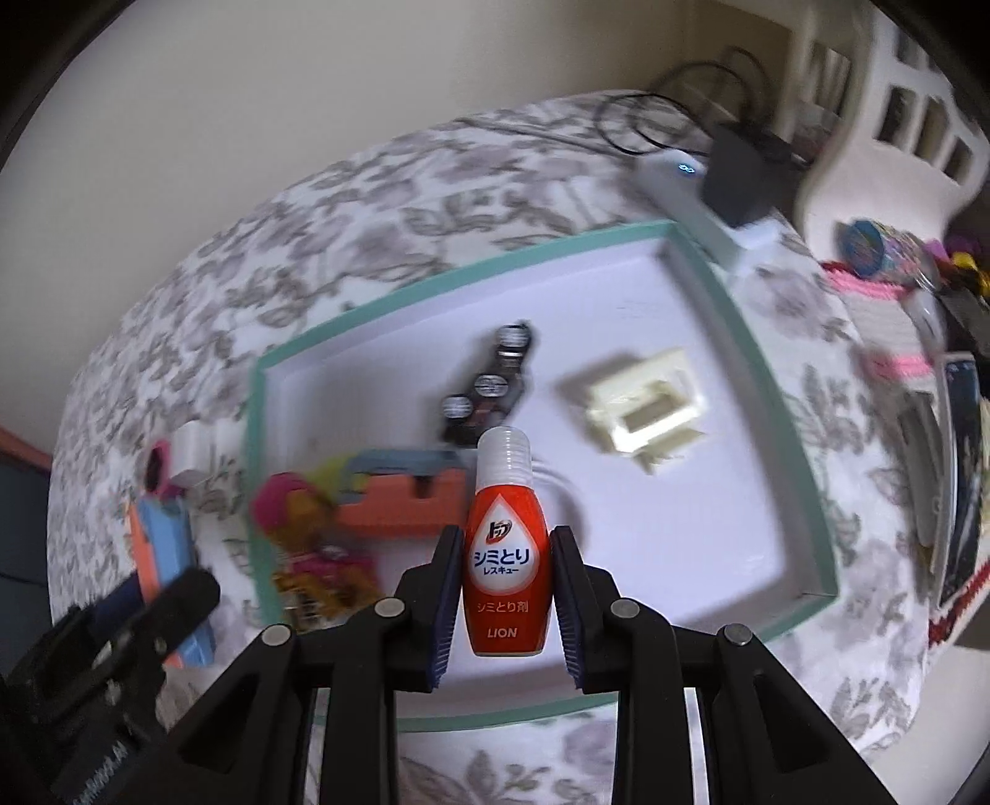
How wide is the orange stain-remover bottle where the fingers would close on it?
It measures about 2.4 centimeters.
